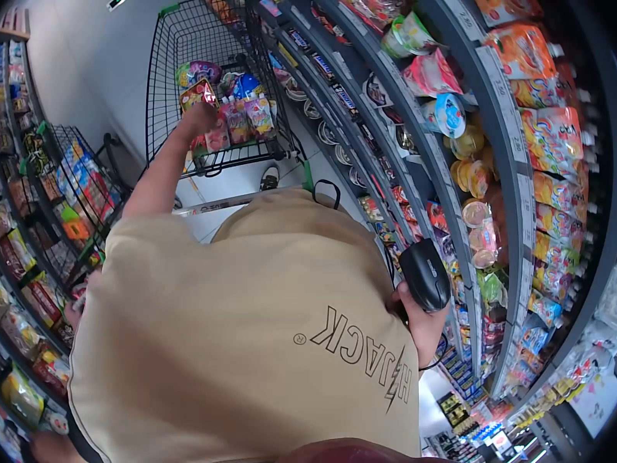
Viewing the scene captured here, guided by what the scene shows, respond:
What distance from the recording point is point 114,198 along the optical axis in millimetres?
852

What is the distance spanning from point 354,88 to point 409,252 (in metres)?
0.592

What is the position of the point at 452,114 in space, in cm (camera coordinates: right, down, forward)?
(33.3, -26.8, 42.3)

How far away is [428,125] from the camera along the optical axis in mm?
482

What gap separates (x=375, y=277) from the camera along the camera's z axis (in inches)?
14.62

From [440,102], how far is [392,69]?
13.2 centimetres

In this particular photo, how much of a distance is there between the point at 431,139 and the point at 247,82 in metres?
0.631

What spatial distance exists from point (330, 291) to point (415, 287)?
127 millimetres

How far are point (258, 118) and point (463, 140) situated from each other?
0.631m

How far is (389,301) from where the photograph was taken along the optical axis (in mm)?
359

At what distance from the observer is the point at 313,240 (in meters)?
0.321

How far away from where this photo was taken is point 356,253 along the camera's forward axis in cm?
35.1

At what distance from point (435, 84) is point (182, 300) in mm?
535

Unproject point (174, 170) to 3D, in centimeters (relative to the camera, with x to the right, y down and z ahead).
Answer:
(-27.2, -12.6, 41.7)

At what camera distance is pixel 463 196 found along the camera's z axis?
0.560 metres

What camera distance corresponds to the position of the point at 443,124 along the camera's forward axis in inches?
16.81

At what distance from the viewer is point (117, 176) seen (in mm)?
978

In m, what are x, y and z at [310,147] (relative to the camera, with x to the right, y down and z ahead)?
(0.019, -0.542, 1.479)
